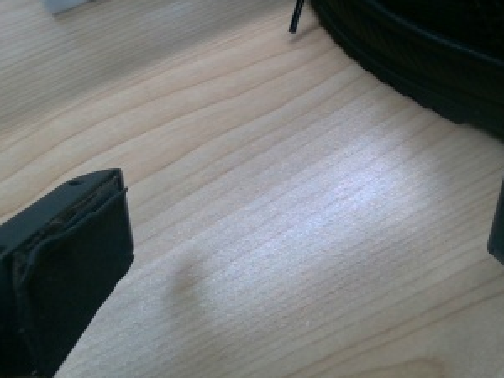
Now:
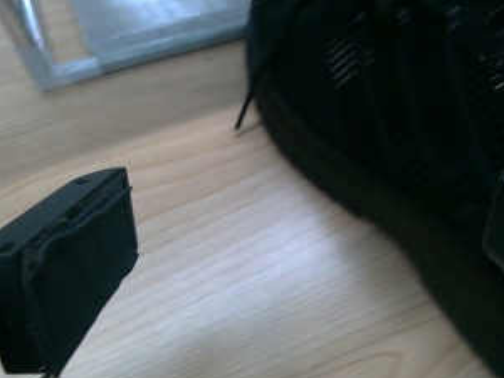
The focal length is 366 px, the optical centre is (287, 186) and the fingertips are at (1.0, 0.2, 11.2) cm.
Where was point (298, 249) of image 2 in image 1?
[390, 167]
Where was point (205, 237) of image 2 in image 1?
[273, 161]
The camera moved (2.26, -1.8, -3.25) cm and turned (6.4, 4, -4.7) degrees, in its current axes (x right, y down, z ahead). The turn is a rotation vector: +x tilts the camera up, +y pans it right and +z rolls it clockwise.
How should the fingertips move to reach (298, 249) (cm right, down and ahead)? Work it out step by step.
In image 1: (390, 167)
Lens distortion: small
With the camera's turn undone = (390, 167) rotated by (-6.4, -4, 4.7) degrees = (363, 215)
Shift in x = 363 - 298 = 65 px
Pixels from centre = 363 - 287 = 76 px
Depth = (focal length * move right - pixels from centre * move ahead) / shift = (366 * 2.26 - 76 * (-3.25)) / 65 = (827.16 - (-247)) / 65 = 1074.16 / 65 = 16.5 cm
Right of the camera = (x - centre x) * depth / focal length = (298 - 287) * 16.5 / 366 = 0.5 cm
Down from the camera = (y - centre y) * depth / focal length = (249 - 186) * 16.5 / 366 = 2.8 cm
From the fingertips = (right, down, depth) - fingertips = (0.5, 2.8, 16.5) - (1.0, 0.2, 11.2) = (-0.5, 2.6, 5.3) cm
If I closed now, would that point be between the fingertips? no
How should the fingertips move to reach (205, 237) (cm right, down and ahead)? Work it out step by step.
In image 1: (273, 161)
Lens distortion: small
With the camera's turn undone = (273, 161) rotated by (-6.4, -4, 4.7) degrees = (248, 200)
Shift in x = 248 - 205 = 43 px
Pixels from centre = 248 - 287 = -39 px
Depth = (focal length * move right - pixels from centre * move ahead) / shift = (366 * 2.26 - (-39) * (-3.25)) / 43 = (827.16 - 126.75) / 43 = 700.41 / 43 = 16.3 cm
Right of the camera = (x - centre x) * depth / focal length = (205 - 287) * 16.3 / 366 = -3.7 cm
Down from the camera = (y - centre y) * depth / focal length = (237 - 186) * 16.3 / 366 = 2.3 cm
From the fingertips = (right, down, depth) - fingertips = (-3.7, 2.3, 16.3) - (1.0, 0.2, 11.2) = (-4.7, 2.1, 5.1) cm
If I closed now, would that point be between the fingertips? no
